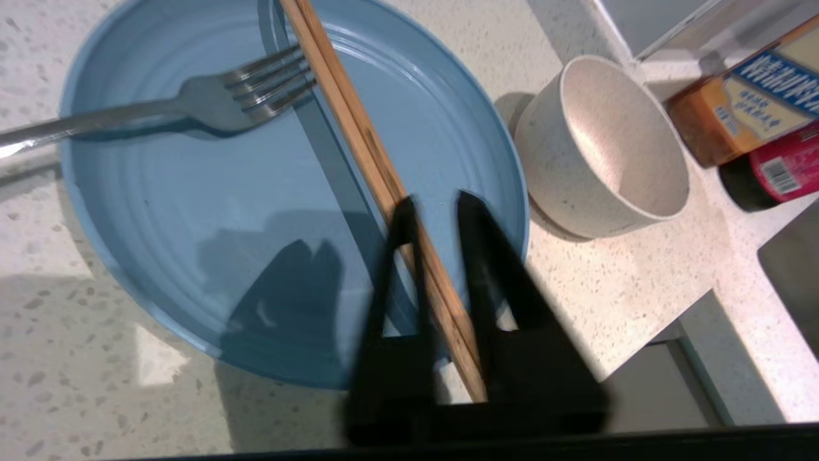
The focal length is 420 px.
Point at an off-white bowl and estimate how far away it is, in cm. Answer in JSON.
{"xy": [596, 135], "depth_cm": 30.1}
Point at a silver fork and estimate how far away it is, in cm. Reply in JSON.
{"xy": [234, 100], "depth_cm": 18.5}
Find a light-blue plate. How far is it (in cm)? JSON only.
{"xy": [231, 221], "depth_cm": 17.4}
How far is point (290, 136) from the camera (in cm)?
19.7
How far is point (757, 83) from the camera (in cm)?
33.0
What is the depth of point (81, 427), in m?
0.131
